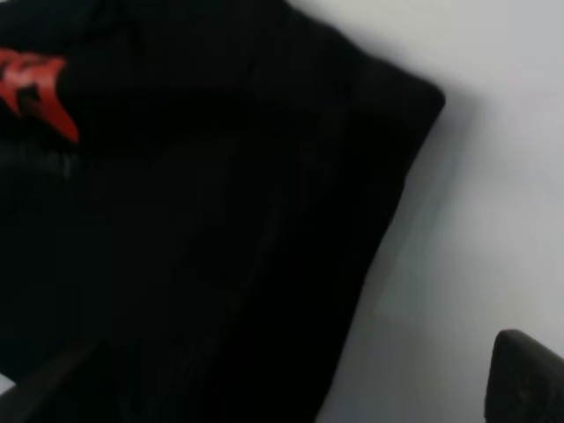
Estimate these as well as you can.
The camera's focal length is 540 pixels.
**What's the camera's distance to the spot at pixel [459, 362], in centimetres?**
17.2

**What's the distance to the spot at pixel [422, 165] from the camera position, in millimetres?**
185

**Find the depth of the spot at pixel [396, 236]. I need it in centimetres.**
18.6

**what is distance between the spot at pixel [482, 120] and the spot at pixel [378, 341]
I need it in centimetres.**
8.2

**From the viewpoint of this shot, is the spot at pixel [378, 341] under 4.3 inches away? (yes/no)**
No

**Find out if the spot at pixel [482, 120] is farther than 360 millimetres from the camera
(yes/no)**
No

